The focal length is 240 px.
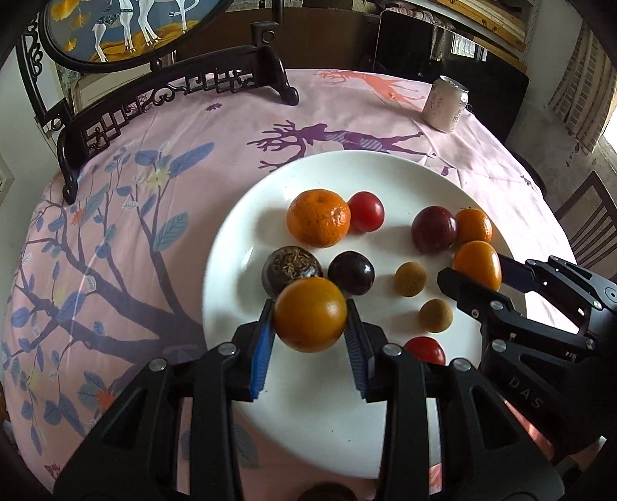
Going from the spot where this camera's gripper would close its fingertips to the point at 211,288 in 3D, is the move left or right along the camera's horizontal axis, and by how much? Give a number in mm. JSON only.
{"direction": "left", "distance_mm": 57}

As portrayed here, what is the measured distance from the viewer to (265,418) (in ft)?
0.32

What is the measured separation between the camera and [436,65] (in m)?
1.57

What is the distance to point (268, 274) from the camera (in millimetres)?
145

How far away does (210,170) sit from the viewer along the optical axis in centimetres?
22.4

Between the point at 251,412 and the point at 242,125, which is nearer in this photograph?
the point at 251,412

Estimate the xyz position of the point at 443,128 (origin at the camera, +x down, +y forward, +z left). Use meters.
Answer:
(-0.195, 0.316, -0.227)

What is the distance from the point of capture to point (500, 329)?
0.08m

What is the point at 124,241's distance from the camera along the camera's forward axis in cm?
18.0

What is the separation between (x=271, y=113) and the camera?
0.30m

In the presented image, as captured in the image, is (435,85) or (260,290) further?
(435,85)

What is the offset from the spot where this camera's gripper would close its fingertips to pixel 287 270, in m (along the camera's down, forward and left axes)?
(-0.019, 0.014, 0.012)

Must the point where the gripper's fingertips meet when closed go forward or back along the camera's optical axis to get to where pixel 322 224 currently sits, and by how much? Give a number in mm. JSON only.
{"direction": "forward", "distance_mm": 28}

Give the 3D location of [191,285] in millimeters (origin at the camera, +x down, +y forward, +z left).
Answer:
(31, 165, 90)

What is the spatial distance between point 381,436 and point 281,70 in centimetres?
44.3

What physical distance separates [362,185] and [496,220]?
0.601ft

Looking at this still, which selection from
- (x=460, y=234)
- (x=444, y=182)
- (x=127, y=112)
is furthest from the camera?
(x=127, y=112)

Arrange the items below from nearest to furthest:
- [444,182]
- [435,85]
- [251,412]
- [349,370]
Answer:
1. [251,412]
2. [349,370]
3. [444,182]
4. [435,85]

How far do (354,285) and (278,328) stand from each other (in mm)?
64

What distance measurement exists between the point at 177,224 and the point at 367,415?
215 millimetres

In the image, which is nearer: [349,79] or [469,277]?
[469,277]

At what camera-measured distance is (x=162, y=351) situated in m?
0.14

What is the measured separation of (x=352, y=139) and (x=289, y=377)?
10.38 inches

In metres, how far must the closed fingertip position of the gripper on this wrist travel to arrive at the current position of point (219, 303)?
0.05

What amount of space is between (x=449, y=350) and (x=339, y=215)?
0.14 m

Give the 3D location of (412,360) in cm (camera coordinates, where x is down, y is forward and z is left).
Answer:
(3.9, 6.8, -3.5)

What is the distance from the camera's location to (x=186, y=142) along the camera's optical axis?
25.5 centimetres
